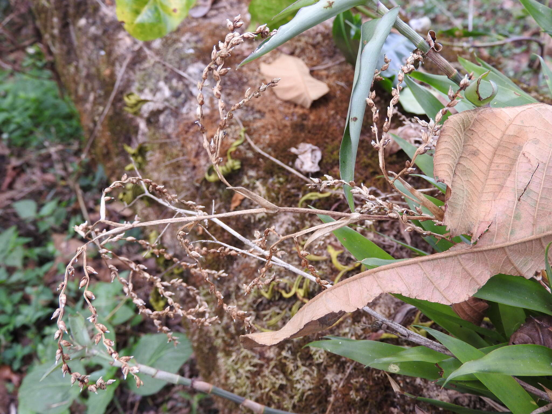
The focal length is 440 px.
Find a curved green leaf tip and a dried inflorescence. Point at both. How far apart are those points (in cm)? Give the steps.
Curved green leaf tip: at (362, 91), depth ~ 26.9 cm
Dried inflorescence: at (198, 214), depth ~ 28.7 cm
Offset across the image ~ 12.7 cm
Depth offset = 28.7 - 26.9 = 1.8 cm
Straight-line distance = sqrt(offset across the image**2 + depth offset**2) = sqrt(12.7**2 + 1.8**2) = 12.8 cm
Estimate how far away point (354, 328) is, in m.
0.381
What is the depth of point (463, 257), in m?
0.270
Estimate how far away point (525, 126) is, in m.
0.260
